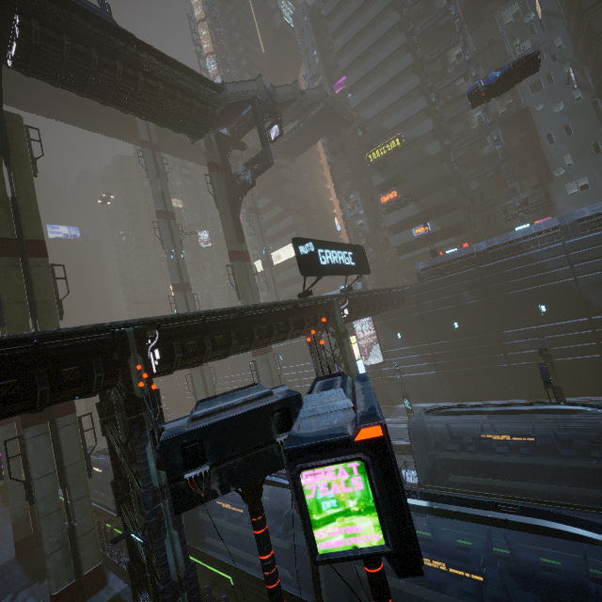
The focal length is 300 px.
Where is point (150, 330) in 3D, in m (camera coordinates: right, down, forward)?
(-6.75, 1.33, 13.55)

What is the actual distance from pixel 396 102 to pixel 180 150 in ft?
104

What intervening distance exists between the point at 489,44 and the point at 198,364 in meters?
47.6

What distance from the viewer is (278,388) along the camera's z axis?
669cm

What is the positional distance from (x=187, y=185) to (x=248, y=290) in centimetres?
5835

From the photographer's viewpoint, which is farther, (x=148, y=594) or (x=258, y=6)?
(x=258, y=6)

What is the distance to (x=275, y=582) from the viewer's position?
219 inches

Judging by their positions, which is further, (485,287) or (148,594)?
(485,287)

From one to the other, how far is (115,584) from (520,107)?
176 feet

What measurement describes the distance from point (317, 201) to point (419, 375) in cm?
4330

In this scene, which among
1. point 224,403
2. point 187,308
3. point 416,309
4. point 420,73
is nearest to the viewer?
point 224,403

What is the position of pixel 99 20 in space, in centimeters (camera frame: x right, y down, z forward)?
(-1129, -1571, 1684)

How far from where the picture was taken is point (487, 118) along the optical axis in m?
34.1

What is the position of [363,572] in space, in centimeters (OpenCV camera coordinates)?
(177, 768, 852)

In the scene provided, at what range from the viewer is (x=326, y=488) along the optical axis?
3186mm

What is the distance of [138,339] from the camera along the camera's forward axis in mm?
10820

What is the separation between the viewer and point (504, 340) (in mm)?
26109

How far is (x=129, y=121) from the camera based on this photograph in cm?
3809

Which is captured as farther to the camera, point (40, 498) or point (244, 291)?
point (244, 291)

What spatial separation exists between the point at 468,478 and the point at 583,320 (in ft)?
60.9

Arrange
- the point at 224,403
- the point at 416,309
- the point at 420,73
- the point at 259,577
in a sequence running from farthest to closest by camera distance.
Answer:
the point at 420,73
the point at 416,309
the point at 259,577
the point at 224,403

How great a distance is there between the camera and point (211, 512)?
1409 cm

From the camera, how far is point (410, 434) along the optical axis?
1433 cm
